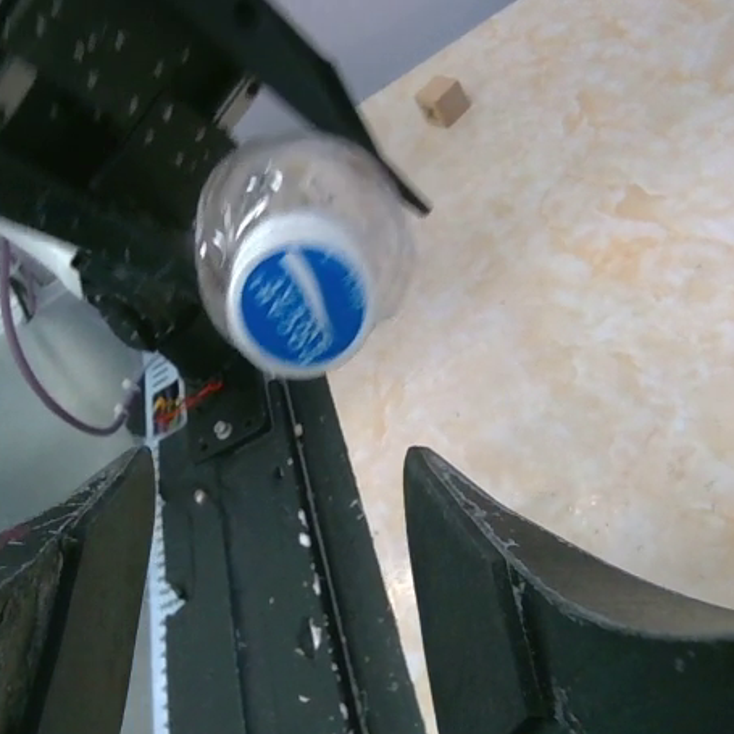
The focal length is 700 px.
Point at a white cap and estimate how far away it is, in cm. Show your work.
Location: (300, 286)
Edge pixels: (300, 212), (300, 378)
Size in pixels = 378 − 212 = 166 px
Physical size ≈ 3.3 cm
Distance = focal length × physical size ÷ size in pixels = 700 × 3.3 ÷ 166 = 13.9 cm
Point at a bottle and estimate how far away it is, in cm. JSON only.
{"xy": [300, 221], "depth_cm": 13.6}
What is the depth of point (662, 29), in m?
0.543
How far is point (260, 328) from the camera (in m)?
0.136
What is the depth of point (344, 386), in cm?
51.1
